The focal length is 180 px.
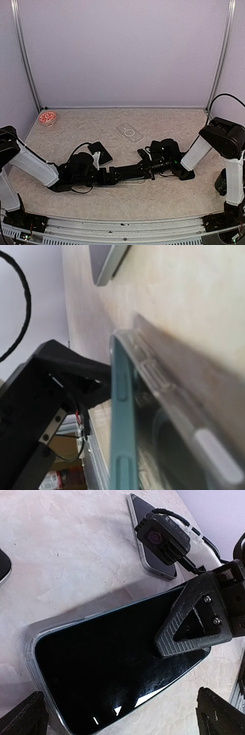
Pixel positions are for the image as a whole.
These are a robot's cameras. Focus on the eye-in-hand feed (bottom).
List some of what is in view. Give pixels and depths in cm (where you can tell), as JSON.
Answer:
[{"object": "clear phone case", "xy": [31, 643]}, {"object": "black phone", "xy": [108, 668], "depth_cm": 10.8}]

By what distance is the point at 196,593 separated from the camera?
5.54 inches

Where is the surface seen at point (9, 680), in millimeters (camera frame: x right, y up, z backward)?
(-67, -40, -87)

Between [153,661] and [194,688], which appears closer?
[153,661]

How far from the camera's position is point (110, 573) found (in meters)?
0.171

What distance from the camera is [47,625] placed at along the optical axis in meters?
0.115

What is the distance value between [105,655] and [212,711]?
7.1cm

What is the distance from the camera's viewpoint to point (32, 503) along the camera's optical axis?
0.133m

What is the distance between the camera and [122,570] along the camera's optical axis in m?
0.184

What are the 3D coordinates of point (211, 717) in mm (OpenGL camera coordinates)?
(47, -55, -76)

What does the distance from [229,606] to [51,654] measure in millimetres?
149

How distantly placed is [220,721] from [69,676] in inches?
3.33

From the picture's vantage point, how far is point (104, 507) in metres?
0.203

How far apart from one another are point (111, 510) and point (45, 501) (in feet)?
0.310

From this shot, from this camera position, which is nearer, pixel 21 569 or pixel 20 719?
pixel 20 719

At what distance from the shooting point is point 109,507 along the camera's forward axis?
0.688 feet

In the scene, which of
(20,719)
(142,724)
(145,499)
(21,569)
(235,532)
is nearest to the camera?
(20,719)

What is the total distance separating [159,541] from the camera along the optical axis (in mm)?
163
